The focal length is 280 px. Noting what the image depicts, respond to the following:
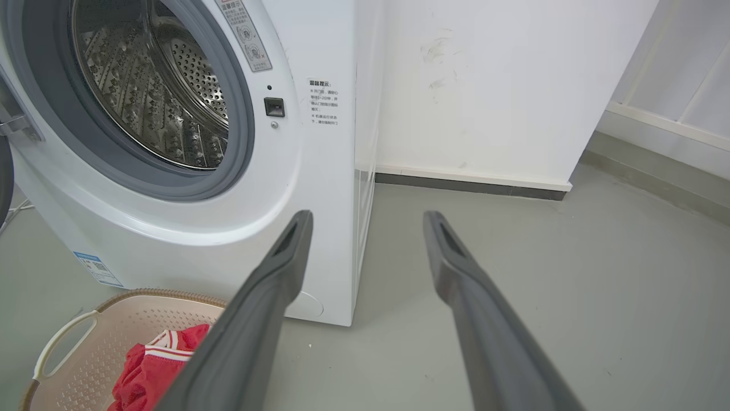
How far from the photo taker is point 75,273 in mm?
684

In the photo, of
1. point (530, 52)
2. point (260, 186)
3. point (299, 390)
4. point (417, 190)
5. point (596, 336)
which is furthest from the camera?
point (417, 190)

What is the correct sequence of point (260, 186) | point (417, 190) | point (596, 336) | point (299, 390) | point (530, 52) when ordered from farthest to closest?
1. point (417, 190)
2. point (530, 52)
3. point (596, 336)
4. point (299, 390)
5. point (260, 186)

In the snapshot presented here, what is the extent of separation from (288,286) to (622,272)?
0.996m

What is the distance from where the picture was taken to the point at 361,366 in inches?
21.71

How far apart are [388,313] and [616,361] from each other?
19.12 inches

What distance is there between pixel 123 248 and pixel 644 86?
1798 millimetres

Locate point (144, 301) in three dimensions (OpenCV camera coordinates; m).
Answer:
(-0.397, 0.182, 0.502)

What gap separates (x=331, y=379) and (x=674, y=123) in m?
1.620

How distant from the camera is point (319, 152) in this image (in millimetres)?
336

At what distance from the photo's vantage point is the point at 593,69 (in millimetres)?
726

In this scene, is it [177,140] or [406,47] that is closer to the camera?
[177,140]

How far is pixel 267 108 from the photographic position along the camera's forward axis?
331 millimetres

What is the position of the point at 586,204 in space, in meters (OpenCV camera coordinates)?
(0.793, 0.008, 0.973)

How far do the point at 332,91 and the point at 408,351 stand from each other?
526 mm

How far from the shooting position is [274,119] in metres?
0.340

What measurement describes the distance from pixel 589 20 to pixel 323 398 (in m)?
1.038

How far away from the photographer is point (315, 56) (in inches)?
10.73

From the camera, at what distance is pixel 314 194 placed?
0.378 metres

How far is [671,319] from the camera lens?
63.1 centimetres

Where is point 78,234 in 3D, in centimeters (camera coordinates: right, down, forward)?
(-54.4, 6.4, 51.8)

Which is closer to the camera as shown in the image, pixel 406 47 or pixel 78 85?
pixel 78 85

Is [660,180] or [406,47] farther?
[660,180]
